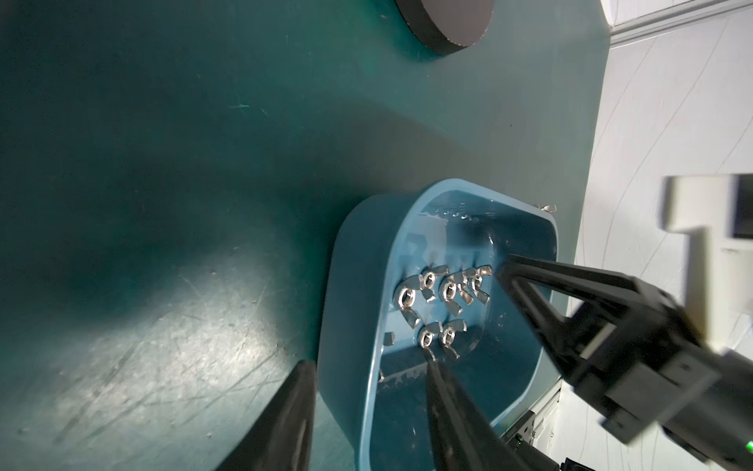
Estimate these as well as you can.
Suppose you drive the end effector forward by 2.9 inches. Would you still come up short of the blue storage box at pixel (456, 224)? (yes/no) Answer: yes
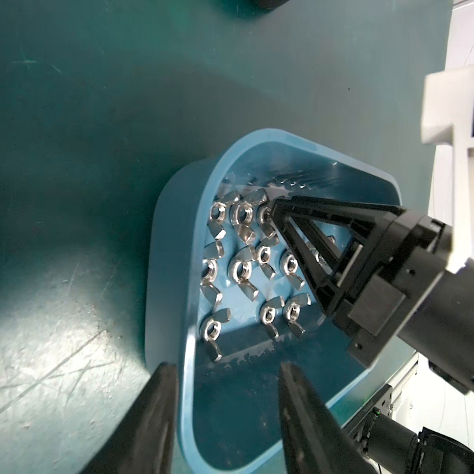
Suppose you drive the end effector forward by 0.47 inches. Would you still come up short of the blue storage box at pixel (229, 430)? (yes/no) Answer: yes
